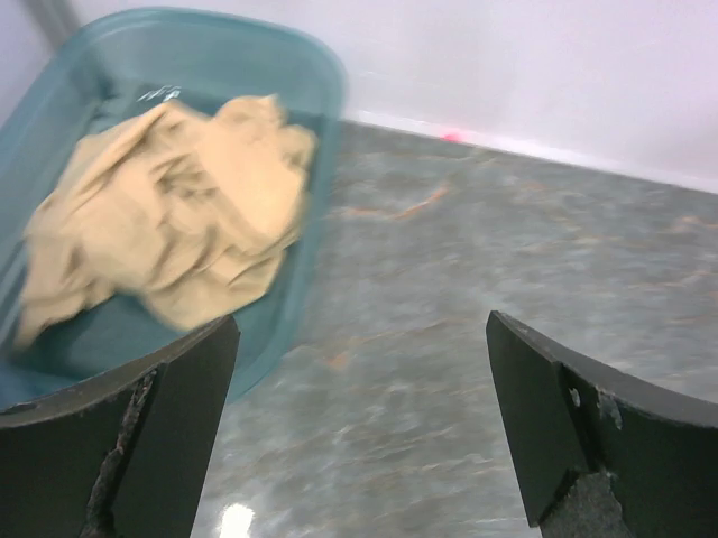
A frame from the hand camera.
How far does the teal plastic bin seen at (314, 67) lie from the point of view of this shot (meters)? Format: JSON
Answer: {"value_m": 0.407}
Work out how far the spot at (389, 356) is from the teal plastic bin seen at (314, 67). Answer in meters. Format: JSON
Answer: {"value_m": 0.273}
Which object has the greater depth, the spot at (426, 501) or the spot at (626, 258)? Format: JSON
Answer: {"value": "spot at (626, 258)"}
Find the real distance, not the image one, between the spot at (487, 414) and the crumpled tan t-shirt seen at (168, 213). Answer in meters. Format: JSON
Answer: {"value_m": 0.301}
